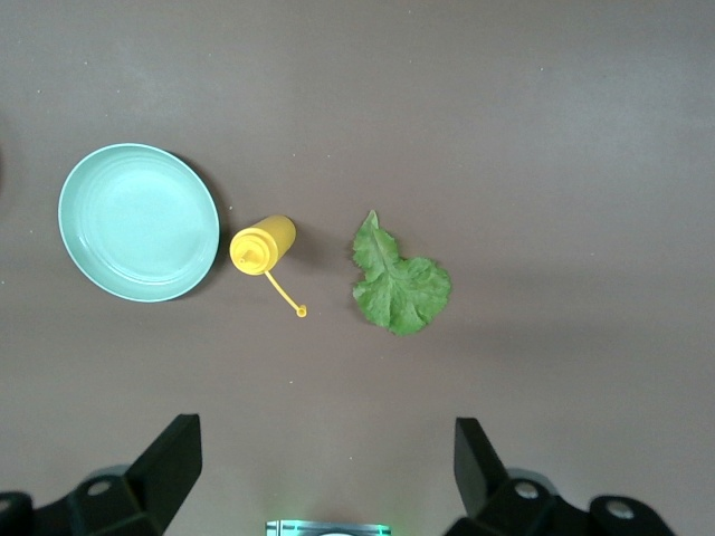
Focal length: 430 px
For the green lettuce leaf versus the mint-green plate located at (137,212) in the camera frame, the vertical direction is down.
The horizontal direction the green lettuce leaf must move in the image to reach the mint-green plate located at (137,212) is left.
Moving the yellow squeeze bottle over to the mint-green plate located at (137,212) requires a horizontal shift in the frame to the left.
